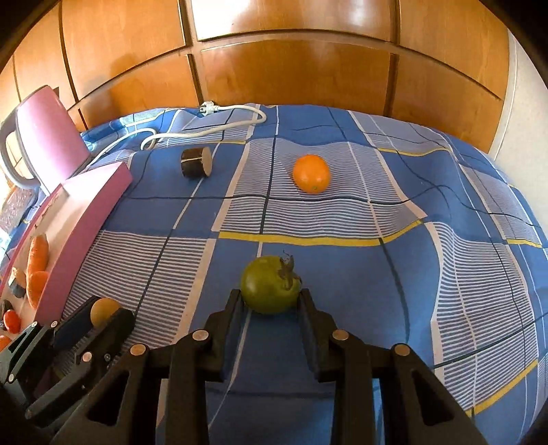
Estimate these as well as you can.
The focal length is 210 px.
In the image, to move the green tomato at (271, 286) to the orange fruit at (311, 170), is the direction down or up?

up

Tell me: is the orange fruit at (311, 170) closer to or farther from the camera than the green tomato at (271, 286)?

farther

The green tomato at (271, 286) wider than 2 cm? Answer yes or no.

yes

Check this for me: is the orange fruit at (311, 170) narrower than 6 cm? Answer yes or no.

yes

